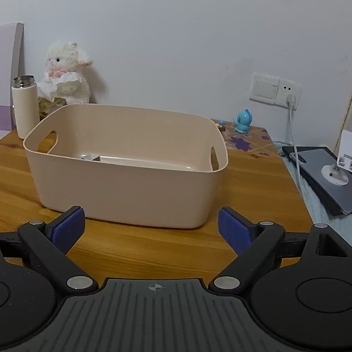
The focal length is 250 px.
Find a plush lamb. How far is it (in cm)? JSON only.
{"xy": [67, 72], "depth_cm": 66.1}
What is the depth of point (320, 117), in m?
0.72
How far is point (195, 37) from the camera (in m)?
0.67
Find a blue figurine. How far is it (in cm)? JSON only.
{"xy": [243, 121], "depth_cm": 68.7}
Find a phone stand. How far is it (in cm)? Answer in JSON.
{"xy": [337, 181], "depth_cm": 57.1}
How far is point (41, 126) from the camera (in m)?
0.38
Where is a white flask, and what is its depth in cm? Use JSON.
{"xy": [24, 110], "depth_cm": 52.7}
